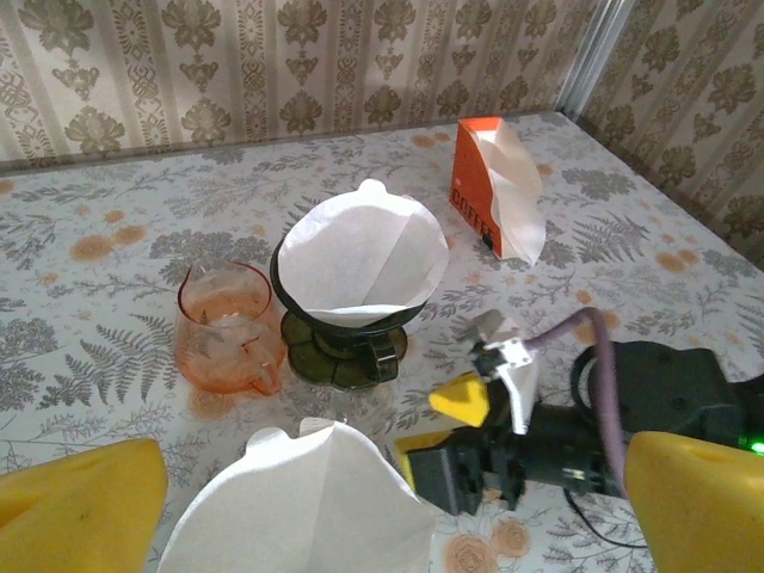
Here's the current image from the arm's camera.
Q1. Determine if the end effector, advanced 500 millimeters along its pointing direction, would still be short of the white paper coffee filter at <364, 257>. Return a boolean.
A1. false

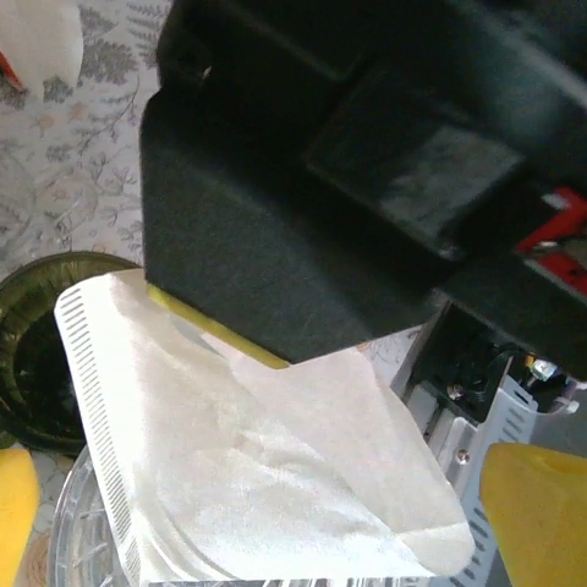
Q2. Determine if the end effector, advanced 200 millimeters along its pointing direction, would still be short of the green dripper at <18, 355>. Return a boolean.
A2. false

